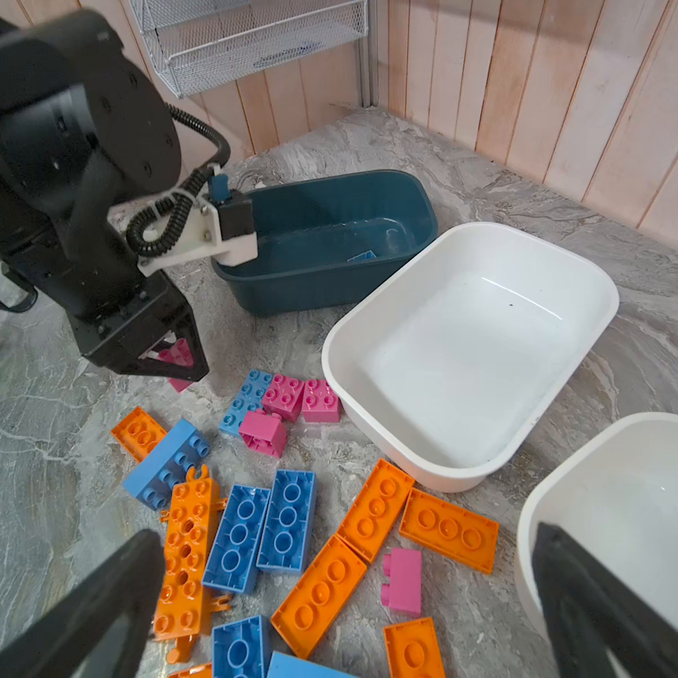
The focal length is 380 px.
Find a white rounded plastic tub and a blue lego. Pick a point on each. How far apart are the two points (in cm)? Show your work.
White rounded plastic tub: at (455, 354), depth ≈ 37.0 cm
Blue lego: at (288, 521), depth ≈ 28.2 cm
Offset in the image plane ≈ 18.6 cm
Depth offset = 37.0 - 28.2 = 8.8 cm
Distance = √(offset in the image plane² + depth offset²) = √(18.6² + 8.8²) = 20.6 cm
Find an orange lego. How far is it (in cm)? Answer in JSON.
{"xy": [439, 526], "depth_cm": 26.9}
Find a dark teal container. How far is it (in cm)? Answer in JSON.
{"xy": [342, 229], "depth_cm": 51.1}
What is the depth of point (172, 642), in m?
0.255
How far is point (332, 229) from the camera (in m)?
0.512
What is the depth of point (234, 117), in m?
0.705
